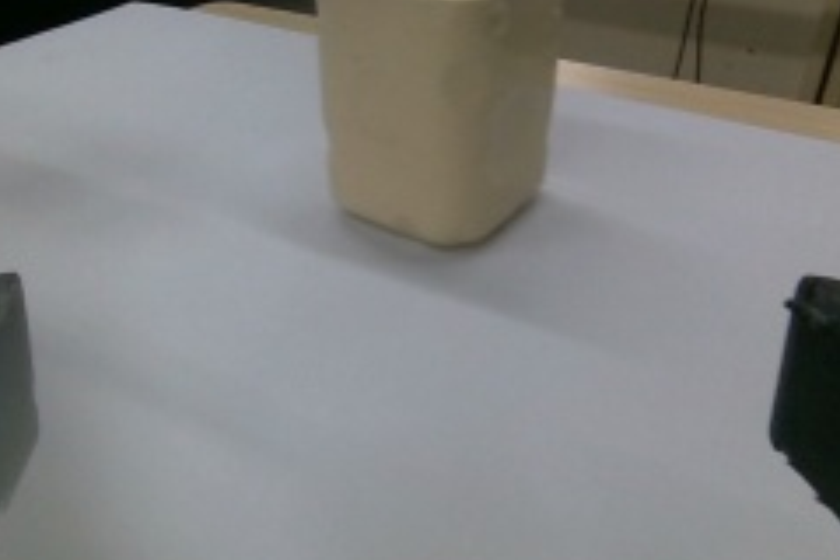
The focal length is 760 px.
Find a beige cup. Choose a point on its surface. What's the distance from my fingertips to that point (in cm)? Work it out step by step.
Where the fingertips would meet: pixel (391, 291), depth ≈ 11.2 cm
Beige cup: pixel (439, 8), depth ≈ 26.5 cm
Forward = object depth − fingertip depth = 26.5 − 11.2 = 15.3 cm
Right of the fingertips ≈ 2.9 cm
Down from the fingertips ≈ -8.9 cm
Total distance = √(forward² + right² + down²) = √(15.3² + 2.9² + (-8.9)²) = 17.9 cm
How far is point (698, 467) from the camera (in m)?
0.22
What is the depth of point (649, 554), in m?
0.20
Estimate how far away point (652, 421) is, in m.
0.24
